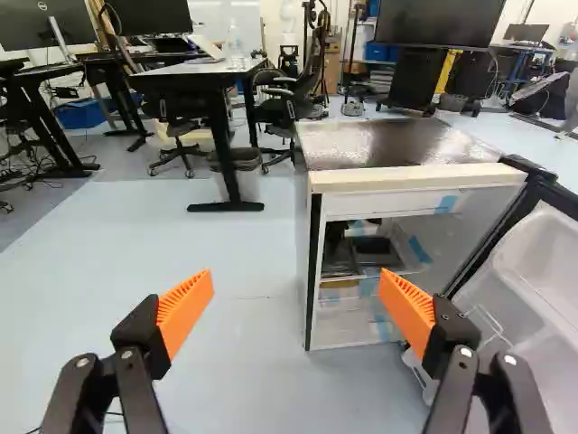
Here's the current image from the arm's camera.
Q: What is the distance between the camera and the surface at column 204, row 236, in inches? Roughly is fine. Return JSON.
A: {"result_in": 54}
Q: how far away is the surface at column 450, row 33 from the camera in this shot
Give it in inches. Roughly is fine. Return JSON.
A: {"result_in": 103}
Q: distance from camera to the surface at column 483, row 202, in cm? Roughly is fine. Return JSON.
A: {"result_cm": 51}
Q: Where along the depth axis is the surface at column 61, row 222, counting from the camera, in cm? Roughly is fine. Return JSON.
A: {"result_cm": 148}
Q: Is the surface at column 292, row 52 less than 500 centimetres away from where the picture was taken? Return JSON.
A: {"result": true}
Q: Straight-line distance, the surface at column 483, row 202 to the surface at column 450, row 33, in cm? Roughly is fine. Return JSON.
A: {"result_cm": 349}
